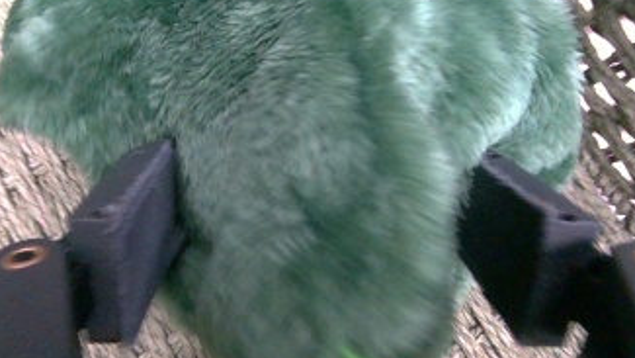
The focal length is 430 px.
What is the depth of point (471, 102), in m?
0.08
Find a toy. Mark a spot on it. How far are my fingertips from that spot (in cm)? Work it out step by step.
Where the fingertips would meet: pixel (307, 171), depth ≈ 11.4 cm
Toy: pixel (297, 132), depth ≈ 8.0 cm
Ahead = object depth − fingertip depth = 8.0 − 11.4 = -3.4 cm
Right of the fingertips ≈ -0.5 cm
Down from the fingertips ≈ -1.0 cm
Distance = √(ahead² + right² + down²) = √((-3.4)² + (-0.5)² + (-1.0)²) = 3.6 cm
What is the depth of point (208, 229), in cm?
8.6
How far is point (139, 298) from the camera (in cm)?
7.3
